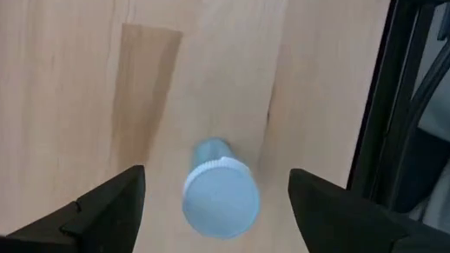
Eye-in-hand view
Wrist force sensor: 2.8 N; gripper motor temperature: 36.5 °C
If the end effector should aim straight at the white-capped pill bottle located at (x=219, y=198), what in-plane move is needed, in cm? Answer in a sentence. The end effector points straight at the white-capped pill bottle located at (x=219, y=198) after shifting 0.1 centimeters left and 0.2 centimeters down.
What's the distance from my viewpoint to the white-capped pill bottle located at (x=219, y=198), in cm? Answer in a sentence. The camera depth at the white-capped pill bottle located at (x=219, y=198) is 10.3 centimeters.
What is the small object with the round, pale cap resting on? A light wooden surface
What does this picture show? A small bluish container with a round, pale cap sits on a light wooden surface between two black gripper fingers.
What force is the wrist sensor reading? The wrist force sensor reads 2.8 N.
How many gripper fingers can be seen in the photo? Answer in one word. Two
